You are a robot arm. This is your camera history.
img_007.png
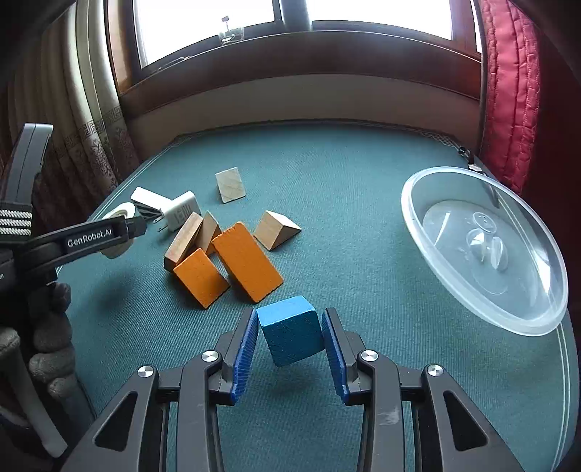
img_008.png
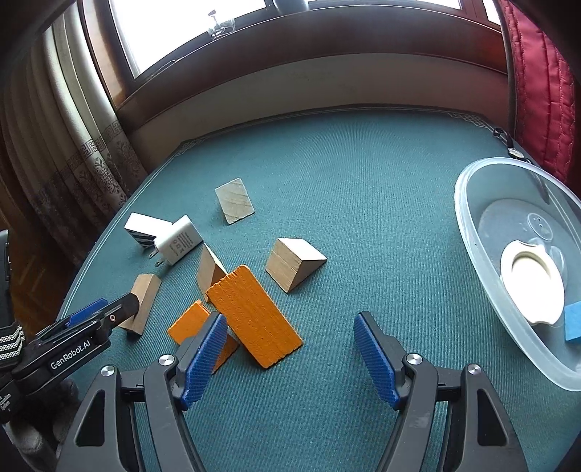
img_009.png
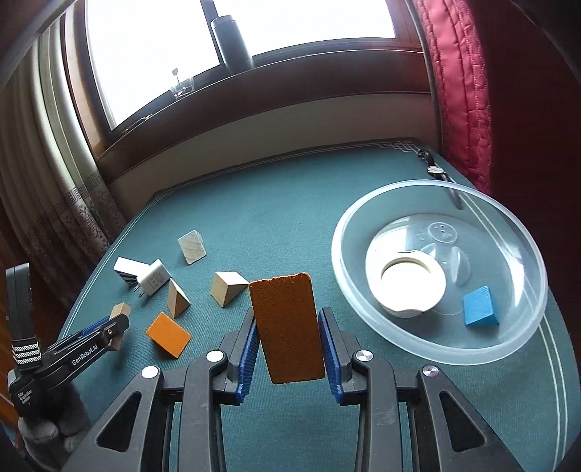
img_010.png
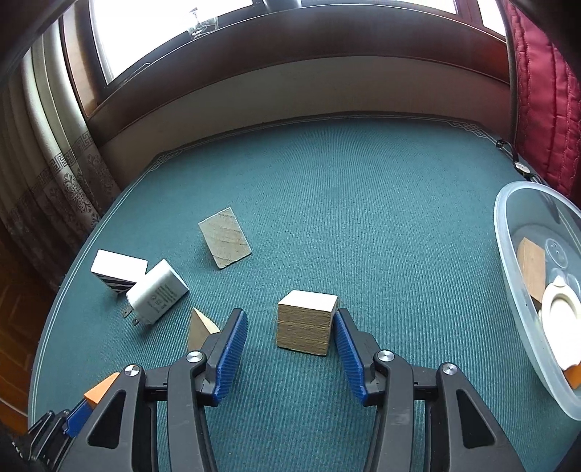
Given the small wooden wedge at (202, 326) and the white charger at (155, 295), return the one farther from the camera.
the white charger
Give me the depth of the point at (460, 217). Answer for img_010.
15.5 cm
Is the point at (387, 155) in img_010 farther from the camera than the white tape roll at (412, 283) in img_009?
yes
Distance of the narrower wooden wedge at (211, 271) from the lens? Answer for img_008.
15.7 cm
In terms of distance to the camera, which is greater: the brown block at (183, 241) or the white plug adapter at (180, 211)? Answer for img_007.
the white plug adapter
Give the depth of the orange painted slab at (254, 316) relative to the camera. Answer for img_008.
12.3 cm
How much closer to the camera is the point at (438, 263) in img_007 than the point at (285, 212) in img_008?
7.7 cm
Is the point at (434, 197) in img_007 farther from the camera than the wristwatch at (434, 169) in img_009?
no
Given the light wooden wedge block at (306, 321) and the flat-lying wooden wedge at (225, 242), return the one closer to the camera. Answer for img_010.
the light wooden wedge block
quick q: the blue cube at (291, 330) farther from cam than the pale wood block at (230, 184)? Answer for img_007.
no
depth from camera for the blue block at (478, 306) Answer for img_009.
13.4 cm
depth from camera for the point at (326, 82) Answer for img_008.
35.4 cm
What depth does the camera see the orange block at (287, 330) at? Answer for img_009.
10.3 cm
